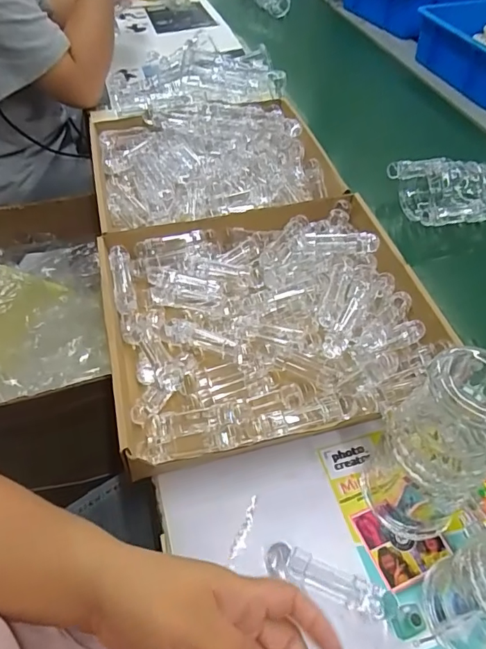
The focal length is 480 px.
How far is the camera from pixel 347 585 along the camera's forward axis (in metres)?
0.351

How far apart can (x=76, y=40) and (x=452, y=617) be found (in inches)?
40.39

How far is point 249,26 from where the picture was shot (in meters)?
1.249

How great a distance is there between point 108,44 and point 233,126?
47.7cm

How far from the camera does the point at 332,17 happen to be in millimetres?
1250

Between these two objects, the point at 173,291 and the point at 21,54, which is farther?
the point at 21,54

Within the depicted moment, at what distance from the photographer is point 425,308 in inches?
19.38

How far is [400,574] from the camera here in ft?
1.203

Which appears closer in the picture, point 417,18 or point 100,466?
point 100,466

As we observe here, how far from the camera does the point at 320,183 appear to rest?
0.637 m

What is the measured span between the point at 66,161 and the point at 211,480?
29.47 inches

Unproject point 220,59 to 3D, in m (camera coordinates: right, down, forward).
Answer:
(-0.035, -0.413, 0.744)

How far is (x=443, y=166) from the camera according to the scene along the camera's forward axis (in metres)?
0.636

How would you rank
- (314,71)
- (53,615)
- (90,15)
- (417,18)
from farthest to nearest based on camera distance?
1. (314,71)
2. (417,18)
3. (90,15)
4. (53,615)

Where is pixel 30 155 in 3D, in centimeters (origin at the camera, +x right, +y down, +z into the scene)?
(-40.1, -31.7, 89.8)

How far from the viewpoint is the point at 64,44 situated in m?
0.748

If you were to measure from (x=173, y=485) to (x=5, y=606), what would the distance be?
151 millimetres

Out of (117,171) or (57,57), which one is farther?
(57,57)

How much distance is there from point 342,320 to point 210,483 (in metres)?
0.196

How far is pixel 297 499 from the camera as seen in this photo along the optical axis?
0.404m

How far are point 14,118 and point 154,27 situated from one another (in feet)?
1.516

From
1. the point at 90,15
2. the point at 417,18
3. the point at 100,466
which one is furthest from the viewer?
the point at 417,18

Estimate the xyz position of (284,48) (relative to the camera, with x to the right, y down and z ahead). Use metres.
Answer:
(0.108, -0.724, 1.251)
